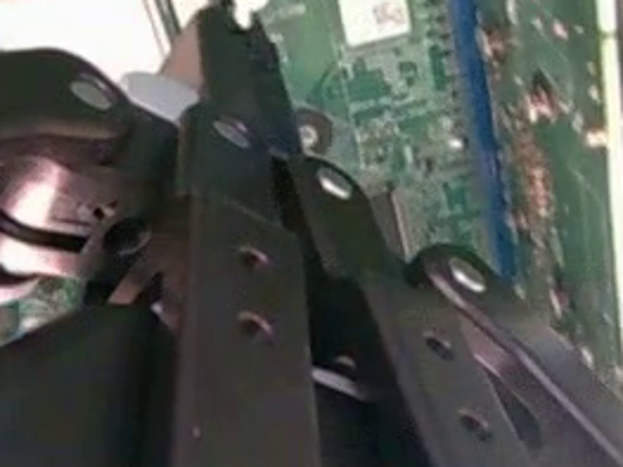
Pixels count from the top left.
| the spot at pixel (318, 50) distance from viewpoint | 0.197 m. |
| farther object (the spot at pixel (257, 112) | the spot at pixel (221, 164)) | The spot at pixel (257, 112). |
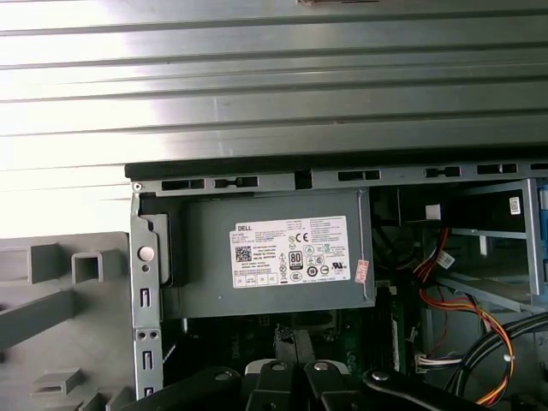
| the spot at pixel (505, 73) distance from viewpoint | 0.394 m. |
| farther object (the spot at pixel (331, 65) | the spot at pixel (152, 242)) | The spot at pixel (331, 65). |
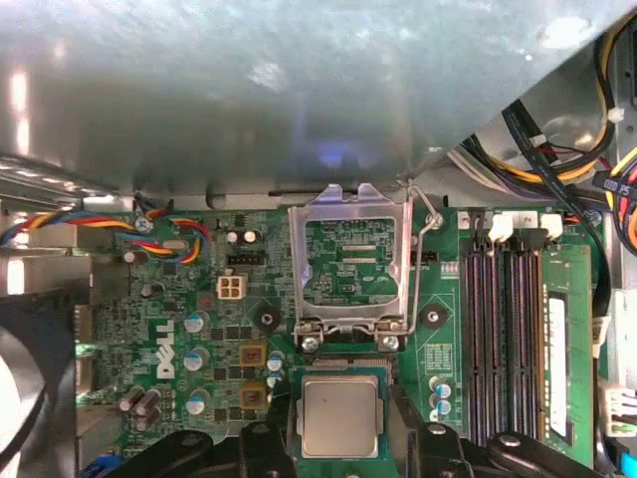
| the spot at pixel (618, 64) distance from viewpoint | 0.188 m. |
| farther object (the spot at pixel (409, 433) | the spot at pixel (173, 79)) | The spot at pixel (409, 433). |
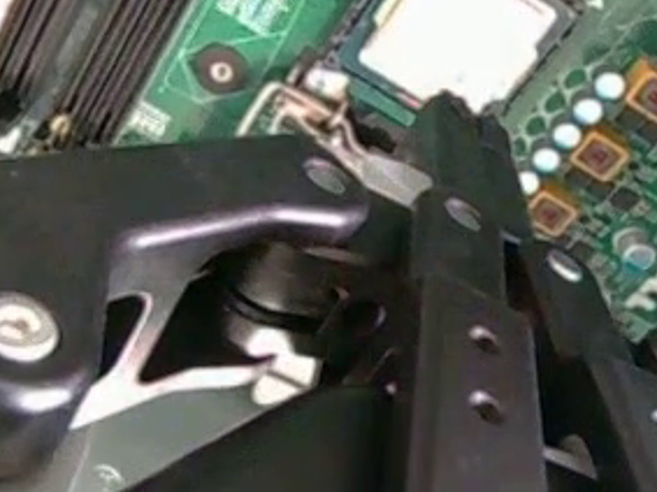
| the spot at pixel (42, 121) distance from viewpoint | 0.213 m. |
| farther object (the spot at pixel (340, 121) | the spot at pixel (203, 307)) | The spot at pixel (340, 121). |
